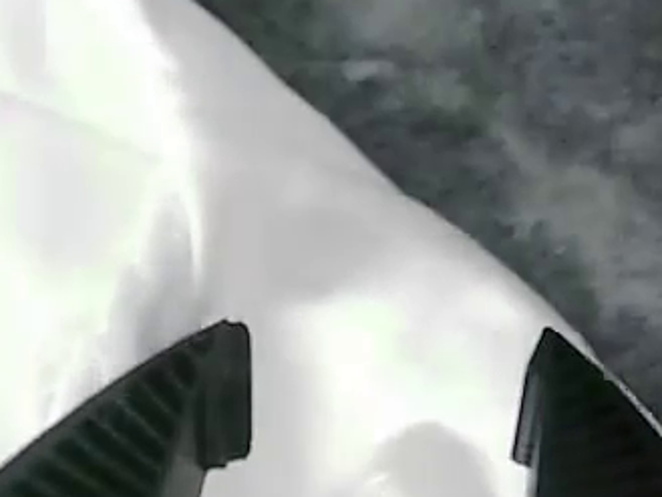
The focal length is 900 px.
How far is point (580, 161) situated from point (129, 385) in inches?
2.89

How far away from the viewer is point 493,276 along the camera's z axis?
14.4cm

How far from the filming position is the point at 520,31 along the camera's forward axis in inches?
4.93

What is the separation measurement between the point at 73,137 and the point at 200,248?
0.082 feet

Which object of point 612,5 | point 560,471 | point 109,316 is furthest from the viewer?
point 109,316

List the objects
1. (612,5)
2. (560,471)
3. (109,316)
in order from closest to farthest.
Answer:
1. (560,471)
2. (612,5)
3. (109,316)

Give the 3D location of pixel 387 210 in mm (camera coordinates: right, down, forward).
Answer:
(9, -6, 137)

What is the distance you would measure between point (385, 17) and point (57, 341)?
77 millimetres

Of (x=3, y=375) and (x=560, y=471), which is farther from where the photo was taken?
(x=3, y=375)

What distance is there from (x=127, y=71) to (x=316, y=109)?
27mm

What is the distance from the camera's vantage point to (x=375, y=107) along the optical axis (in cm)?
13.3

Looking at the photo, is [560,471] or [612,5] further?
[612,5]

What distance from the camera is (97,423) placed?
10.6 cm

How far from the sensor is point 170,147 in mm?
131

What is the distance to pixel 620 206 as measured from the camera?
141 millimetres

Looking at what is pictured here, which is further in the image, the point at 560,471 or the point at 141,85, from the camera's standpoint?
the point at 141,85

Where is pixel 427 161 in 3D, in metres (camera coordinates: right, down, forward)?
(0.015, -0.013, 0.138)

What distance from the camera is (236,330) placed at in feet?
0.424

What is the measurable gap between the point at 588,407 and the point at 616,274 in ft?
0.142

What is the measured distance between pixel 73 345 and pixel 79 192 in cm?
2.9

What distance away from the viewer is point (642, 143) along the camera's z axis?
0.135m

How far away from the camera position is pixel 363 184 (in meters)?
0.135

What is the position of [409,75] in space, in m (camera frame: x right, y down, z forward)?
(0.011, -0.025, 0.130)
